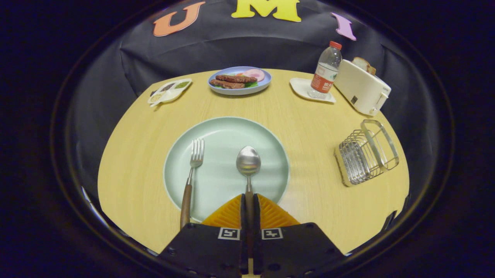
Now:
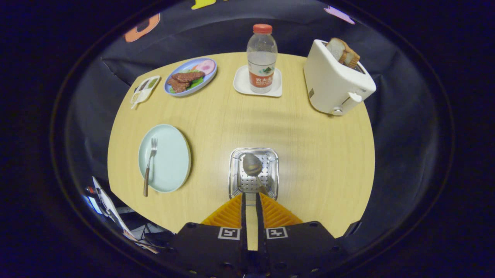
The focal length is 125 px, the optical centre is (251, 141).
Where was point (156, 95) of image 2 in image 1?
[191, 96]
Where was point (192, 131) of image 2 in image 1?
[268, 130]
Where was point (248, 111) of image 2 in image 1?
[319, 112]
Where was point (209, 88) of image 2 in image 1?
[268, 92]
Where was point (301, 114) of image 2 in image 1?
[352, 116]
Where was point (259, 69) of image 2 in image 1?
[331, 74]
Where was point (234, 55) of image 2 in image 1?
[275, 71]
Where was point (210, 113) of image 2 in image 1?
[284, 113]
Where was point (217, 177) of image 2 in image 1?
[319, 180]
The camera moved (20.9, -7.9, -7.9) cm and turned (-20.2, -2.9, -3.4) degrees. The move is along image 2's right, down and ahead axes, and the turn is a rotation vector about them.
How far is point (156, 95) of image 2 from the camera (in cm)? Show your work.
In image 1: (191, 96)
Lens distortion: too large to triangulate
Estimated depth ≈ 34.6 cm
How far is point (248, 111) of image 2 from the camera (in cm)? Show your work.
In image 1: (319, 112)
Lens distortion: too large to triangulate
Estimated depth ≈ 31.2 cm
